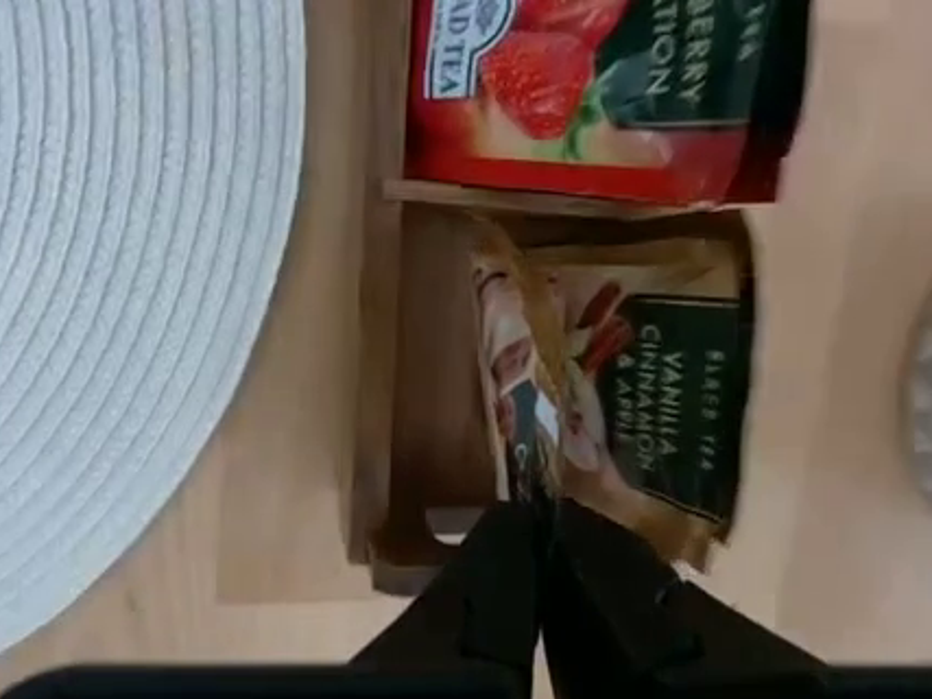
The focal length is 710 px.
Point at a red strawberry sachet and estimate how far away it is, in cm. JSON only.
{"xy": [623, 99], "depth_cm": 11.9}
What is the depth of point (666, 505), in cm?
13.9
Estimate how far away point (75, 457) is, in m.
0.178
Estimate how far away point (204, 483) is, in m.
0.189
